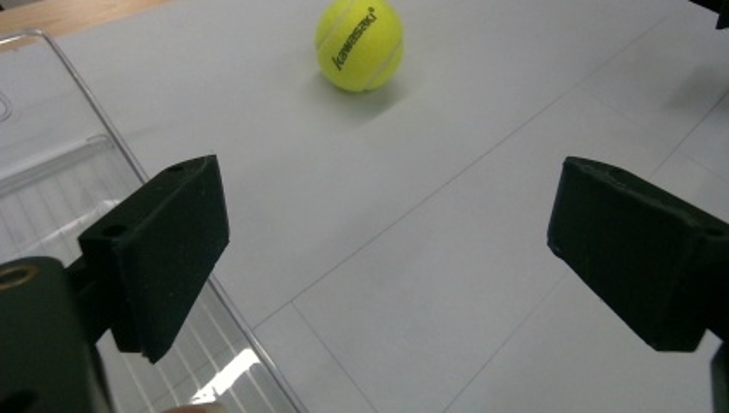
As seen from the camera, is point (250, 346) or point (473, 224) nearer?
point (250, 346)

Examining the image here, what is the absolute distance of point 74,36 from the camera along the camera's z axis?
0.30 m

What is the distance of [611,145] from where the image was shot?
29.0 cm

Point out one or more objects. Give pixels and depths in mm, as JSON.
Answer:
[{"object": "tray", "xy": [52, 172], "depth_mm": 218}, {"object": "ball", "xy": [360, 43], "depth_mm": 246}]

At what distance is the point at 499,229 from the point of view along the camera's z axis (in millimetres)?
234

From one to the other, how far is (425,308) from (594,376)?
0.303 feet

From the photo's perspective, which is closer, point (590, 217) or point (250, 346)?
point (590, 217)

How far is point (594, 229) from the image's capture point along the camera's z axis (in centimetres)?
8.0

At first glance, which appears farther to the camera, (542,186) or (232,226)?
(542,186)

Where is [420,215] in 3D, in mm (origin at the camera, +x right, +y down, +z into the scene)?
(36, 6, 233)

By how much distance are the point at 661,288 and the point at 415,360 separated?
137mm

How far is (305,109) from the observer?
0.27 m

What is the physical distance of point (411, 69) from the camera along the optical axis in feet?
1.03

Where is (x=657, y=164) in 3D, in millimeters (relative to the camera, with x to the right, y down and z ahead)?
(227, -32, 284)

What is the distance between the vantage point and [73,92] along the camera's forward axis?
0.26m

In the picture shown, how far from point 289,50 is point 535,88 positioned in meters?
0.21

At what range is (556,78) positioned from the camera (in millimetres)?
331

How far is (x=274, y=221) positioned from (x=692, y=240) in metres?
0.19
